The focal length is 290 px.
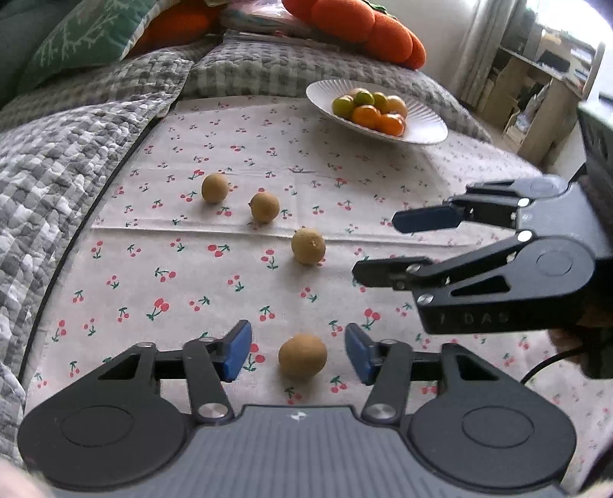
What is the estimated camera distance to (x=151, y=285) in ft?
0.633

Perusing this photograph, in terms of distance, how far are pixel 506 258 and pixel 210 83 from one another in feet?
1.502

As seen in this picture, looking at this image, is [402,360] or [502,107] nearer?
[402,360]

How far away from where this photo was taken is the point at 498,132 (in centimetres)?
170.2

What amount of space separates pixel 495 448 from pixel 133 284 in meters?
0.226

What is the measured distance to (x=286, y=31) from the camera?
0.506m

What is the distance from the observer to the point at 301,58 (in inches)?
15.79

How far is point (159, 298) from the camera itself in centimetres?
18.8

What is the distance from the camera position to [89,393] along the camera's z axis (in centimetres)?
5.6

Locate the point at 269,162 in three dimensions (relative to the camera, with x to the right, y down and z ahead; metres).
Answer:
(-0.031, -0.109, 0.301)

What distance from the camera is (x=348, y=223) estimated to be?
0.842 ft

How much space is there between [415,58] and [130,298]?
0.699 metres

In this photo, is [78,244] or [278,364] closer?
[278,364]

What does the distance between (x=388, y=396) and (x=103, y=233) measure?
25.5 centimetres

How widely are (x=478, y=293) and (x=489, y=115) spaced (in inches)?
103.04

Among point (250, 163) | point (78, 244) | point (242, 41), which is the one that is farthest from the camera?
point (242, 41)

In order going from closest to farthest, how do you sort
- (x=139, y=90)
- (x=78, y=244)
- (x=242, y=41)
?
(x=78, y=244) → (x=139, y=90) → (x=242, y=41)

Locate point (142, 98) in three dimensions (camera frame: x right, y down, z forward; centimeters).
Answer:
(-22.8, -24.1, 32.3)

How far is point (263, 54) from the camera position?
390mm

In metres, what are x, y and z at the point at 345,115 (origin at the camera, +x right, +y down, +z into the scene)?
(0.060, -0.186, 0.325)

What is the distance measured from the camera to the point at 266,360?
17.3 centimetres

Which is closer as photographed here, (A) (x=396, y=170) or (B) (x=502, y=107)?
(A) (x=396, y=170)

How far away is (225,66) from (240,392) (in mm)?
455
